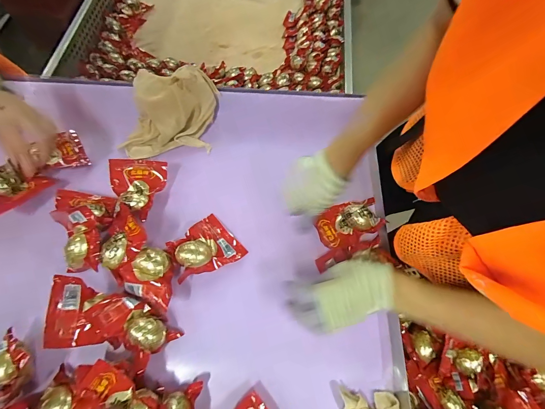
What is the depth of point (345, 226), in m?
0.478
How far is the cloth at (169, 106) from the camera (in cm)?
56.9
